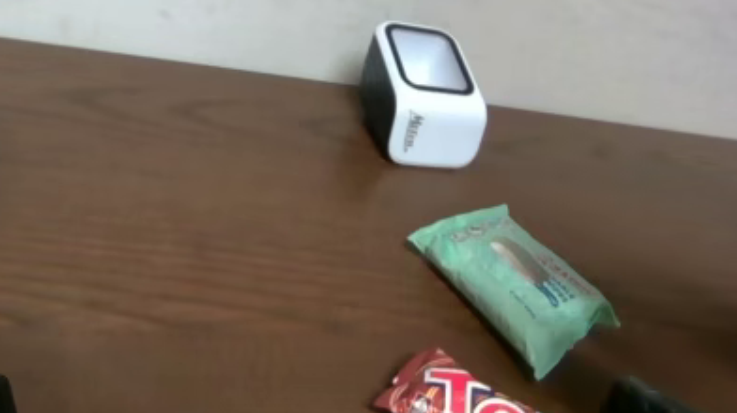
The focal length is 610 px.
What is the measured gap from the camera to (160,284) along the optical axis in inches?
12.99

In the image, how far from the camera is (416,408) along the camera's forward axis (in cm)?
30.1

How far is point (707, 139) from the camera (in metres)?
0.81

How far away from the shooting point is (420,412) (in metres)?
0.30

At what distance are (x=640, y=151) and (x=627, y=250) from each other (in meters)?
0.24

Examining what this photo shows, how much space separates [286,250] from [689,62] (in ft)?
1.94

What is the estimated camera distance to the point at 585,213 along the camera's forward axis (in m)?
0.55

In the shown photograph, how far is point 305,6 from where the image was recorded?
0.58 meters

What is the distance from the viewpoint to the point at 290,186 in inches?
17.69

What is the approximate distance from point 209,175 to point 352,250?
117 millimetres

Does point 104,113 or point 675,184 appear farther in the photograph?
point 675,184

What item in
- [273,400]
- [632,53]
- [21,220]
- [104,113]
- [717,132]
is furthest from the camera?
[717,132]

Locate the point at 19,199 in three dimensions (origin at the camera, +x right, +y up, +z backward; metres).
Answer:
(-0.212, 0.004, -0.349)

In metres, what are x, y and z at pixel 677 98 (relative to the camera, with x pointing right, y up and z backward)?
(0.372, 0.132, -0.777)

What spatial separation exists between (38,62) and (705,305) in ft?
1.86

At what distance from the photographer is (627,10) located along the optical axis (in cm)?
68.5

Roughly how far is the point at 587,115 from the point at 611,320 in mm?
412

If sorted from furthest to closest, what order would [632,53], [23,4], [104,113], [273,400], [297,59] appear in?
1. [632,53]
2. [297,59]
3. [23,4]
4. [104,113]
5. [273,400]

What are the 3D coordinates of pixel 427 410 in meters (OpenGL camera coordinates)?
(0.027, -0.098, -0.300)

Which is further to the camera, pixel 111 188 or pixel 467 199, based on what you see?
pixel 467 199

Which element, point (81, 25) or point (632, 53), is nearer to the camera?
point (81, 25)

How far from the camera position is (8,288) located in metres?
0.29

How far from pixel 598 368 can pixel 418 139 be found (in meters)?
0.22
